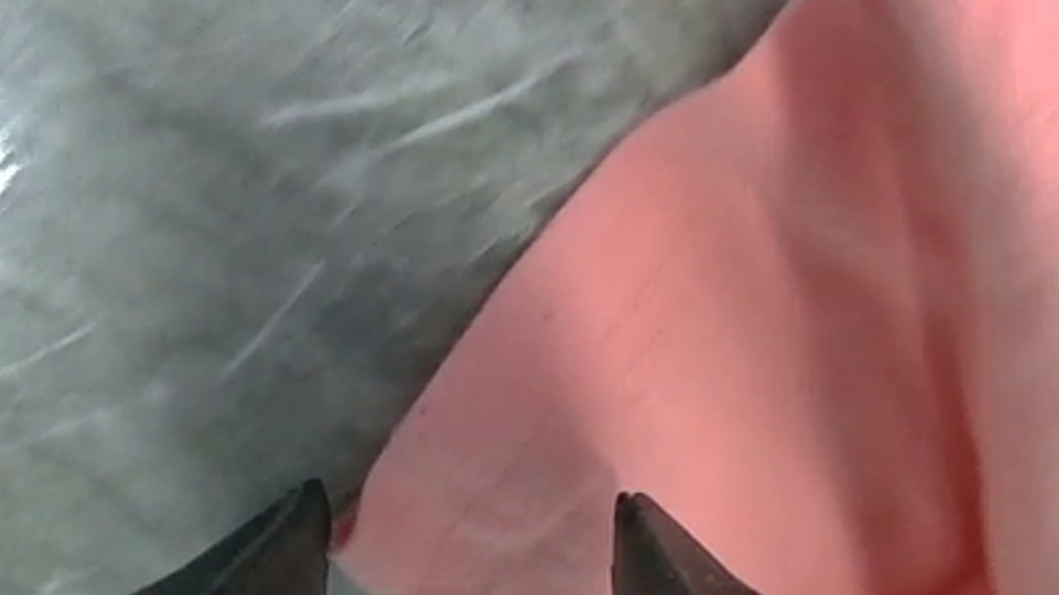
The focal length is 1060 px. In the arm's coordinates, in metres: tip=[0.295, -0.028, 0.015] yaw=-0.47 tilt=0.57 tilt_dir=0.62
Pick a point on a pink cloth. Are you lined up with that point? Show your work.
Pink cloth: at (815, 351)
Where the gripper would land: (454, 489)
Gap right in the picture ≈ 0.054 m
Gap up in the picture ≈ 0.020 m
Picture right, in the arm's axes = (cos(yaw), sin(yaw)) = (cos(-0.47), sin(-0.47)) = (0.892, -0.453)
Picture up, in the arm's axes = (-sin(yaw), cos(yaw)) = (0.453, 0.892)
Move = gap right · picture right + gap up · picture up = 0.054 · (0.892, -0.453) + 0.020 · (0.453, 0.892) = (0.057, -0.007) m
New position = tip + move = (0.295, -0.028) + (0.057, -0.007) = (0.352, -0.035) m
Length of the move = √(0.057² + (-0.007)²) = 0.057 m
Lined up (within 0.02 m)? 0.057 ≥ 0.02, so no
